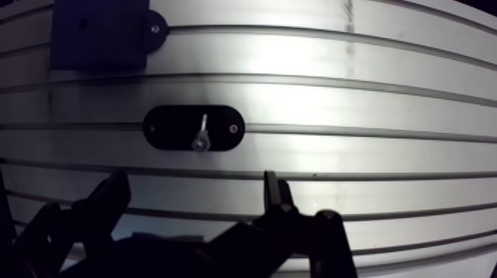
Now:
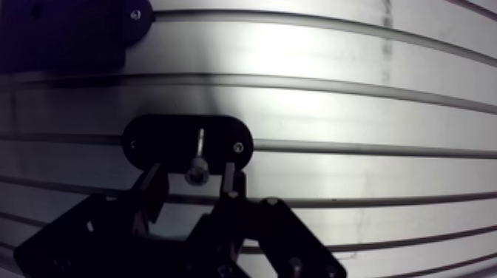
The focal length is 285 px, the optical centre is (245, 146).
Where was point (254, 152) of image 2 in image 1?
[246, 134]
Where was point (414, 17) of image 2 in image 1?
[373, 23]
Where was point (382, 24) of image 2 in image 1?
[345, 30]
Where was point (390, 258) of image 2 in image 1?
[370, 230]
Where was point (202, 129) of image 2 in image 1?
[205, 114]
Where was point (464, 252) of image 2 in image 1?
[442, 229]
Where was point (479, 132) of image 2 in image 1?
[442, 117]
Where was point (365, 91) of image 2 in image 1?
[334, 84]
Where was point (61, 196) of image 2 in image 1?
[87, 176]
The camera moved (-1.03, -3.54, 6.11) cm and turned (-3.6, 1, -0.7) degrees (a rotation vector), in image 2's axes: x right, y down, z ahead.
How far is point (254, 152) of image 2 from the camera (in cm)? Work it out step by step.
Same point in image 1: (246, 134)
Lens distortion: small
With the camera's turn undone = (246, 134) rotated by (3.6, -1, 0.7) degrees = (241, 116)
Parallax in y = 116 − 152 = -36 px
Pixels from centre = 116 − 146 = -30 px
Depth = (focal length × move down − pixels from centre × move ahead) / parallax = (285 × (-3.54) − (-30) × 6.11) / (-36) = (-1008.9 − (-183.3)) / (-36) = -825.6 / (-36) = 22.9 cm
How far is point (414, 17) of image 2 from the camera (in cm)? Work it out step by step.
Same point in image 1: (373, 23)
Lens distortion: too large to triangulate
Estimated depth ≈ 19.3 cm
